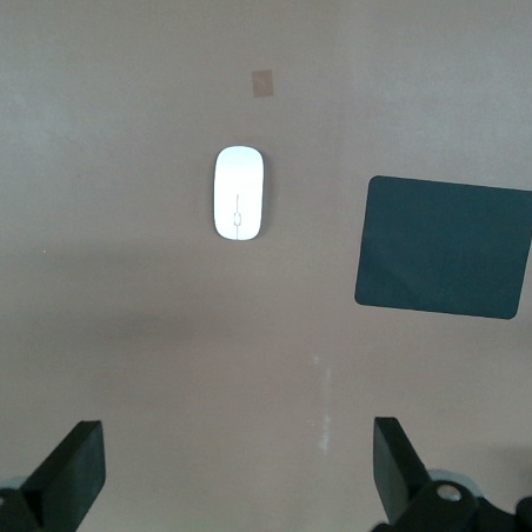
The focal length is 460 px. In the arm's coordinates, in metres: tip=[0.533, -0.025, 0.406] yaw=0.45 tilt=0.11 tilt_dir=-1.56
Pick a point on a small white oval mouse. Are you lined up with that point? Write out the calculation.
Small white oval mouse: pixel (238, 175)
Spot straight below the gripper: (277, 242)
Error right in the picture ≈ -0.043 m
Error up in the picture ≈ 0.084 m
Picture right, in the arm's axes = (cos(yaw), sin(yaw)) = (cos(0.45), sin(0.45)) = (0.900, 0.435)
Picture up, in the arm's axes = (-sin(yaw), cos(yaw)) = (-0.435, 0.900)
Move = error right × picture right + error up × picture up = -0.043 × (0.900, 0.435) + 0.084 × (-0.435, 0.900) = (-0.075, 0.057) m
Goal = tip + move = (0.533, -0.025) + (-0.075, 0.057) = (0.458, 0.032) m
Distance to move = √((-0.075)² + 0.057²) = 0.094 m
Lined up (within 0.02 m)? 0.094 ≥ 0.02, so no
